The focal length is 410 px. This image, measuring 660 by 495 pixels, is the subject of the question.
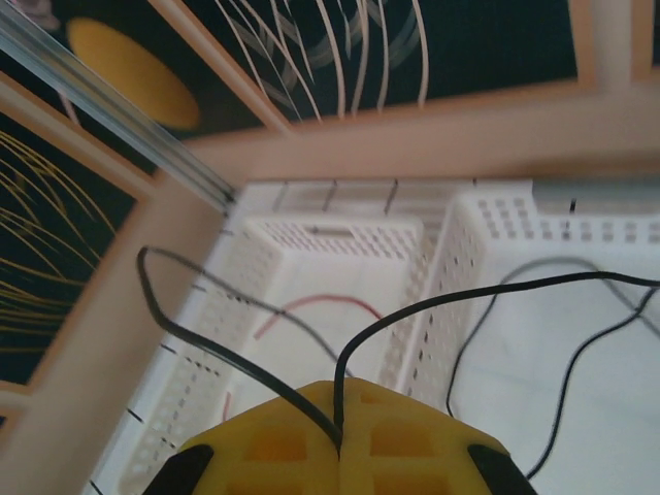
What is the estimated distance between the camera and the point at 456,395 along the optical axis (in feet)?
1.142

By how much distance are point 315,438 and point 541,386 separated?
0.311m

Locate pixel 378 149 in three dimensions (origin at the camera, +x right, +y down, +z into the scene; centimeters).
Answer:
(5.7, -11.9, 47.2)

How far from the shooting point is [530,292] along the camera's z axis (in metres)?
0.355

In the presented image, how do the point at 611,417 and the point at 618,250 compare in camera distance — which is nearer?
the point at 611,417

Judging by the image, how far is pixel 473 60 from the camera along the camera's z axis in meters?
0.320

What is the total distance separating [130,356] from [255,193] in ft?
1.098

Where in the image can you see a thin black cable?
(433, 301)

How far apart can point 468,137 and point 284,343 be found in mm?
304

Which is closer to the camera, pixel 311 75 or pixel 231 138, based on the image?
pixel 311 75

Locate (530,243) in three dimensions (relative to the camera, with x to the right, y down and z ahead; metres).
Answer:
(0.180, -0.007, 0.363)

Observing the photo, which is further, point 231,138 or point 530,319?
point 231,138

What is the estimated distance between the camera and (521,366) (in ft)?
1.089

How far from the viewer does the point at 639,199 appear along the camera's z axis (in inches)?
10.83

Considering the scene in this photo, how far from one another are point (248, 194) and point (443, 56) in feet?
1.396

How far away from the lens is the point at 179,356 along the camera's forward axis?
458 mm

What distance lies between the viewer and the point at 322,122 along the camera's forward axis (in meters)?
0.469

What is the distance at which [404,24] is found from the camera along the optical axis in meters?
0.314
